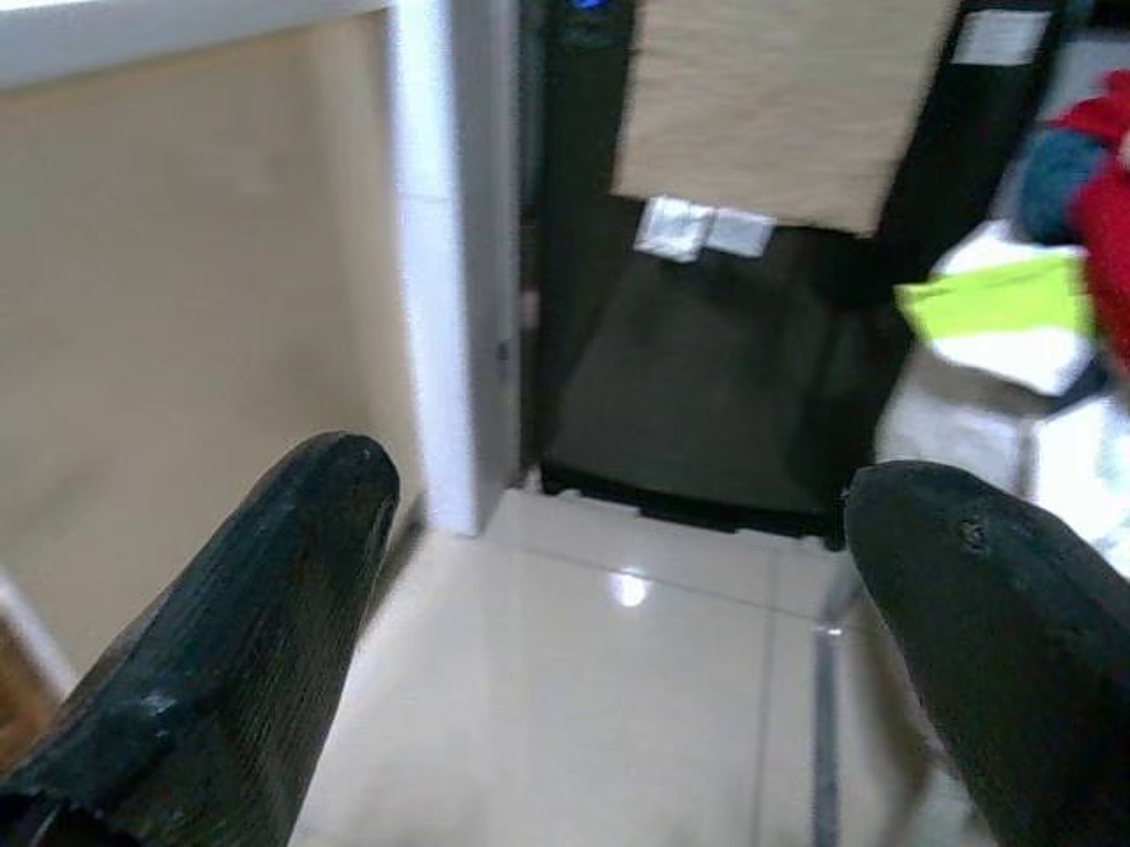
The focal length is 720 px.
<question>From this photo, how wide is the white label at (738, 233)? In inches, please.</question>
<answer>2.6</answer>
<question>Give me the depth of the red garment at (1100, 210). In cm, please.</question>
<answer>42.5</answer>
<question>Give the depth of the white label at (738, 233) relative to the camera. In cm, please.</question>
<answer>84.9</answer>
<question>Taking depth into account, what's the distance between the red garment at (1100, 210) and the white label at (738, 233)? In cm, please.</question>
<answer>44.8</answer>
